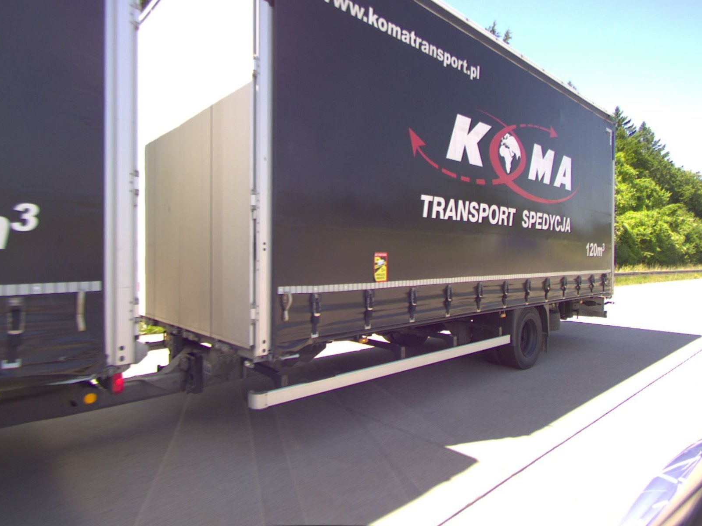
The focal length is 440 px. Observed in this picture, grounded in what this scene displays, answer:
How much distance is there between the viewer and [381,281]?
3750 millimetres

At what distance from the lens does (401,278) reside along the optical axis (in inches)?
158

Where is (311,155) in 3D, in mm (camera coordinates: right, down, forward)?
(-304, -801, 3343)

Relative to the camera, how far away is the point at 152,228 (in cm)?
393

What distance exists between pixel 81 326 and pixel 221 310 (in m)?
4.95

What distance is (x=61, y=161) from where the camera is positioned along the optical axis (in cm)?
1074

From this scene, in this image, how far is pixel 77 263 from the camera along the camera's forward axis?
10.0 meters

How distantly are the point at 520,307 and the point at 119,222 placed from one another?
16.4ft

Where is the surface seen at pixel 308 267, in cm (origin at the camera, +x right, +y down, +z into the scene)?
(-33, 3, 333)

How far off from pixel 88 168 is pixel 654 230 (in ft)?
159

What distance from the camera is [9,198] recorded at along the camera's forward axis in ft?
32.6

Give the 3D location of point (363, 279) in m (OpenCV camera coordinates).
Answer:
(0.10, 0.13, 3.58)

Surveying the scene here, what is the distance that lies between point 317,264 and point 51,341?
6033mm

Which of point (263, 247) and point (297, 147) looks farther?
point (263, 247)

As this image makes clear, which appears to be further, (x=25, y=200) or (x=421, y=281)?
(x=25, y=200)

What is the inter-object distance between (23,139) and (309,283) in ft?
36.1

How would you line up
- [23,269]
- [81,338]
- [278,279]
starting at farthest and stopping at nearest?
1. [23,269]
2. [81,338]
3. [278,279]

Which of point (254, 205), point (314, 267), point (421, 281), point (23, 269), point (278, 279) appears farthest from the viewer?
point (23, 269)

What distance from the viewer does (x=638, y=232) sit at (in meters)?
42.3

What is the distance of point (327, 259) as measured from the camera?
3.41 metres

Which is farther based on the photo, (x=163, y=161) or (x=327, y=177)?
(x=163, y=161)

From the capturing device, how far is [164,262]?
12.2ft

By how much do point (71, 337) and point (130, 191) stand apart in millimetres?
4205
